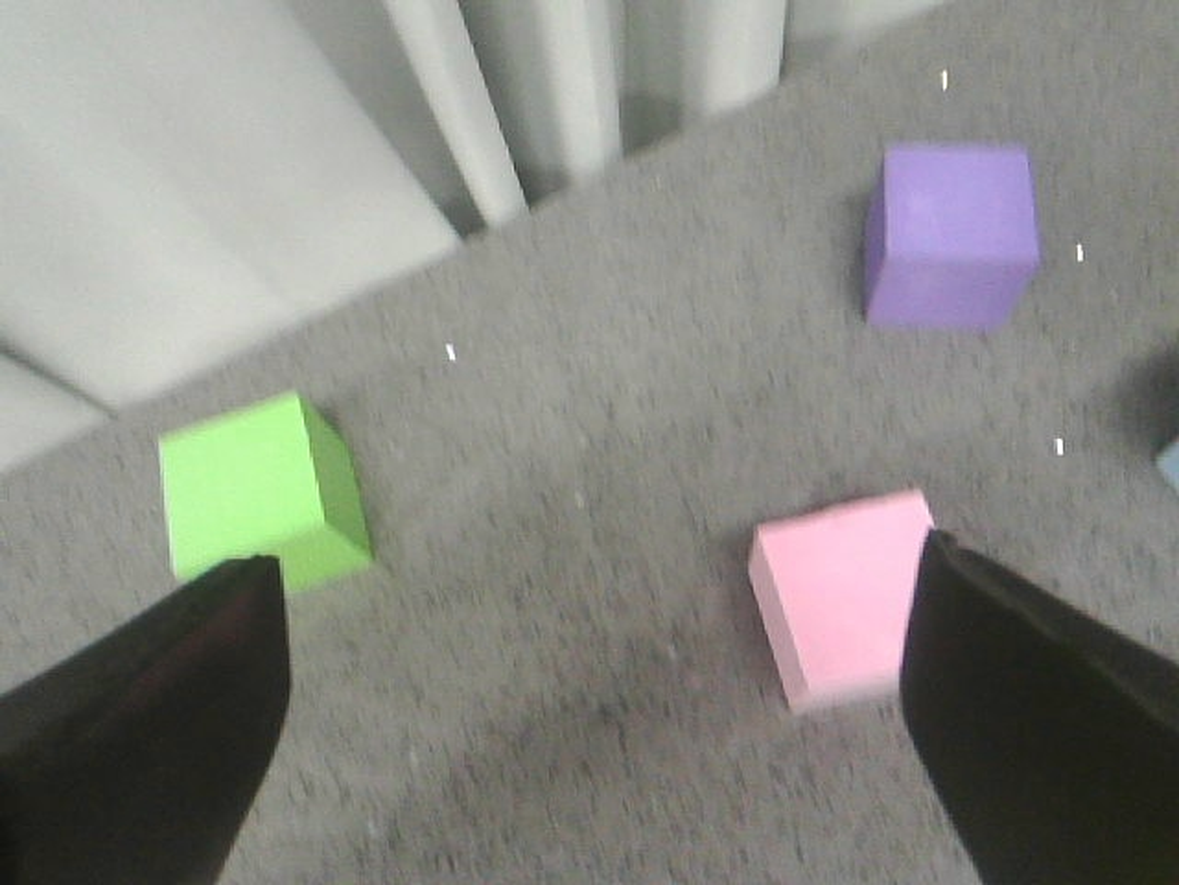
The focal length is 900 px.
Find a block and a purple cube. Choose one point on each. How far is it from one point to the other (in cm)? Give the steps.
Block: pixel (260, 480), depth ≈ 35.9 cm
Purple cube: pixel (951, 244), depth ≈ 37.3 cm
Difference across the image ≈ 29.5 cm
Depth difference = 37.3 - 35.9 = 1.4 cm
Distance = sqrt(difference across the image^2 + depth difference^2) = sqrt(29.5^2 + 1.4^2) = 29.5 cm
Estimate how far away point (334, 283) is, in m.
0.459
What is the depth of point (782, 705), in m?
0.359
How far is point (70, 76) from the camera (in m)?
0.322
